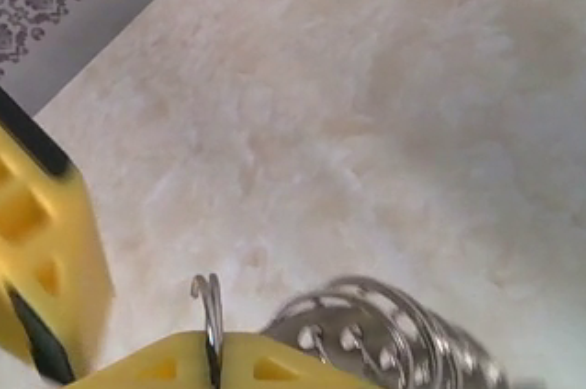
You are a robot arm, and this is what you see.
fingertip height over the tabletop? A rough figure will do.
roughly 23 cm
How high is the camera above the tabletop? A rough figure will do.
roughly 30 cm
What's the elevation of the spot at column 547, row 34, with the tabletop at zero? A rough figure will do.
roughly 0 cm
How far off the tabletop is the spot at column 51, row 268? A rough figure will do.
roughly 23 cm
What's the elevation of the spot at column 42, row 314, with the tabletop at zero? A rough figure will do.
roughly 23 cm
